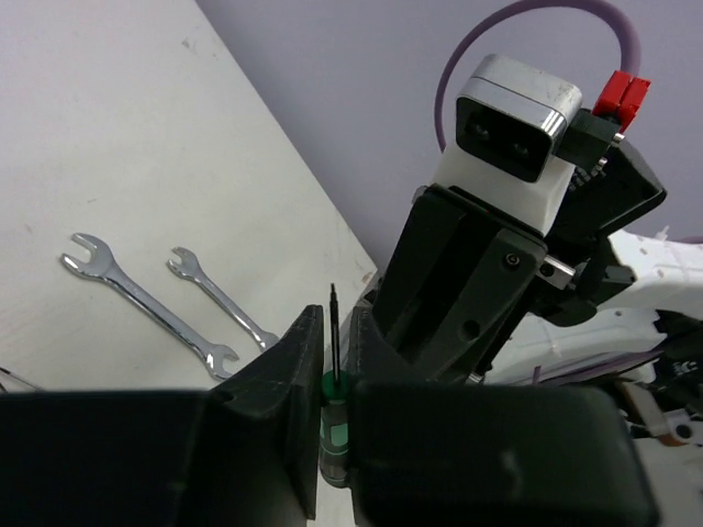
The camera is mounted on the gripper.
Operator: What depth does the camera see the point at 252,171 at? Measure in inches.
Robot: Close to 23.5 in.
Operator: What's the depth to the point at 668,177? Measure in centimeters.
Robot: It's 60.3 cm away.
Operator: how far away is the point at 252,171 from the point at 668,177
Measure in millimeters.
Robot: Around 589 mm, point to point.
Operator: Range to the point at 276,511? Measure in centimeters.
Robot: 6.9 cm from the camera.
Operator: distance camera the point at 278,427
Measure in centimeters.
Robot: It's about 6.1 cm away.
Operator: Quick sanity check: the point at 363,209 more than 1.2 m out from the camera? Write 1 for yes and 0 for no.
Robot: 0
